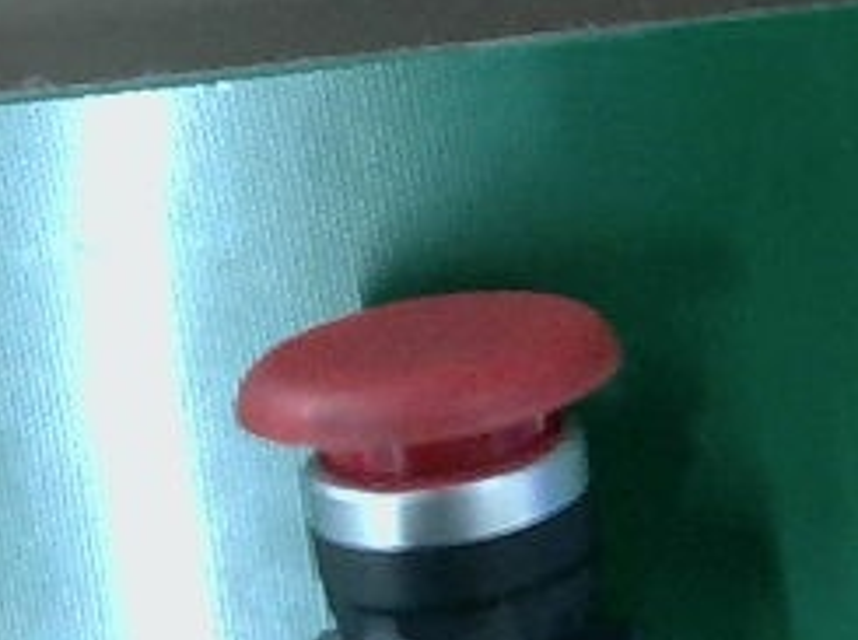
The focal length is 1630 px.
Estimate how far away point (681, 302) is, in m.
0.18
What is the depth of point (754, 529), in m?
0.18
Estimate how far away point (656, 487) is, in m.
0.19
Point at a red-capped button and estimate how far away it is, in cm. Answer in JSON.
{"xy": [414, 393], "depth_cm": 15.8}
